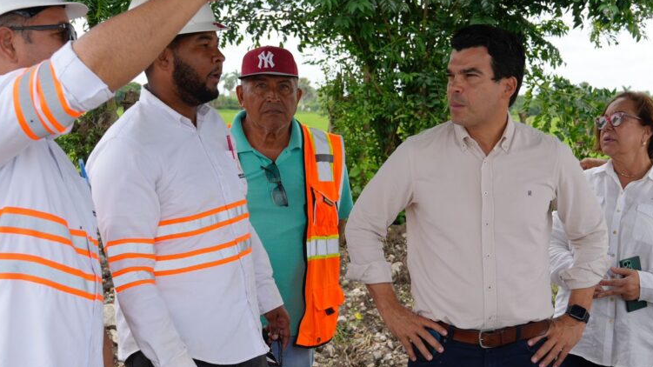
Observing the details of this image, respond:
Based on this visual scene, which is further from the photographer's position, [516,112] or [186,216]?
[516,112]

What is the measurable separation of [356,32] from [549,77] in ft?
5.82

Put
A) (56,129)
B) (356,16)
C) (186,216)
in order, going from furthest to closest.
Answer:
1. (356,16)
2. (186,216)
3. (56,129)

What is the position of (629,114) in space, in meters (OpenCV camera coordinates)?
(1.37, -0.31, 3.07)

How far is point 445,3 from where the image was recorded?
230 inches

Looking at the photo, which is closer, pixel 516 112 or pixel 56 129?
pixel 56 129

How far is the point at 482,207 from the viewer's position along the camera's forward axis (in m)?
2.57

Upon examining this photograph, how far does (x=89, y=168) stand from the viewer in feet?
7.13

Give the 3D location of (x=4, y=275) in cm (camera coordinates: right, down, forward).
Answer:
(-68, 19, 147)

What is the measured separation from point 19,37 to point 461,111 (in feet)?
5.28

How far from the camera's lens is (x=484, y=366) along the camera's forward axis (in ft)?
8.36

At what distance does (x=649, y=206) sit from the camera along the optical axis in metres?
2.97

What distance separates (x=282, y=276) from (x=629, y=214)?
1.56 meters

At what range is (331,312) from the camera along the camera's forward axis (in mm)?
3058

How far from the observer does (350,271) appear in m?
2.71

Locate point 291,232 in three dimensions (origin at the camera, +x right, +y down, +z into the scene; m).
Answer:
(-0.15, 0.22, 3.05)

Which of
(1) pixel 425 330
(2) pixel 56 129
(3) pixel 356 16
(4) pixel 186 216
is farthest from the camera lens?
(3) pixel 356 16

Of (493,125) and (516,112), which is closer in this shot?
(493,125)

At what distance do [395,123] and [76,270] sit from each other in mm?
4884

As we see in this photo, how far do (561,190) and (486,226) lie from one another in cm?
37

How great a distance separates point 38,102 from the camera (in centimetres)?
128

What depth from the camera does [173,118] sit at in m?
2.28

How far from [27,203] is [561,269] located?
7.39 feet
